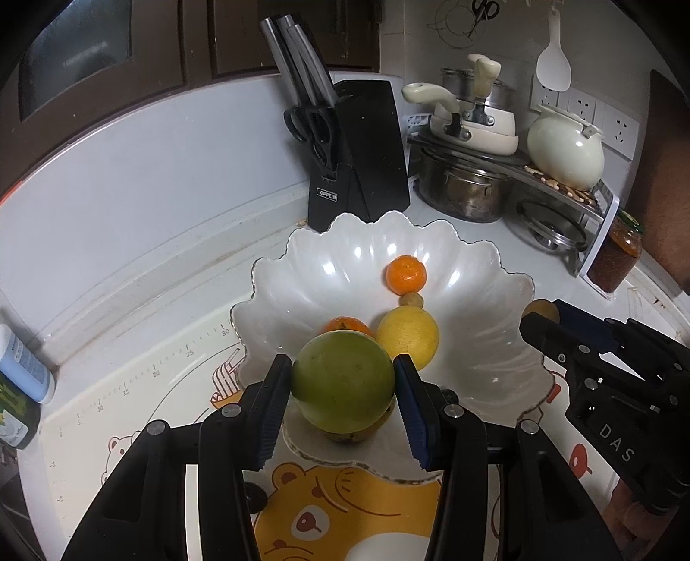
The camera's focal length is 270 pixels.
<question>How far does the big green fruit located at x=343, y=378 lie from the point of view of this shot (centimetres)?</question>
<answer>10</answer>
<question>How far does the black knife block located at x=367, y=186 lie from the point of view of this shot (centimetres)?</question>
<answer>35</answer>
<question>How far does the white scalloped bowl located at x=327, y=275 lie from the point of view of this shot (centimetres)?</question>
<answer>30</answer>
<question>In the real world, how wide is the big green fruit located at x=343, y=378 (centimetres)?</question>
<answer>4</answer>
